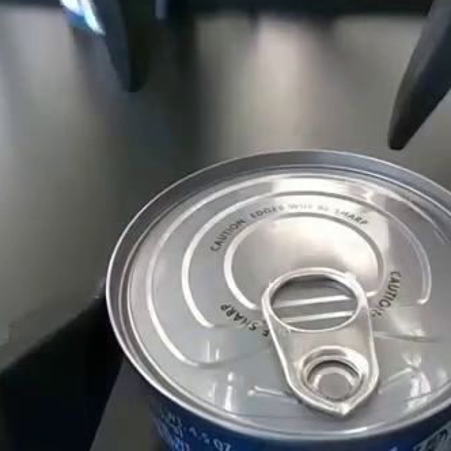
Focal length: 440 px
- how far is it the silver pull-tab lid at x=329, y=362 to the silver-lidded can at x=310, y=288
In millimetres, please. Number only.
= 16
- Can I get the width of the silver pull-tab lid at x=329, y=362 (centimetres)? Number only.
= 1.8
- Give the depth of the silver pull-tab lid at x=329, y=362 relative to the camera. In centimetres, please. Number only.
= 7.6
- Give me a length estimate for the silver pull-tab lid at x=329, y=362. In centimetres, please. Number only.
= 2.8
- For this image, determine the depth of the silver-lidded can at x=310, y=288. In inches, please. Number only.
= 3.5
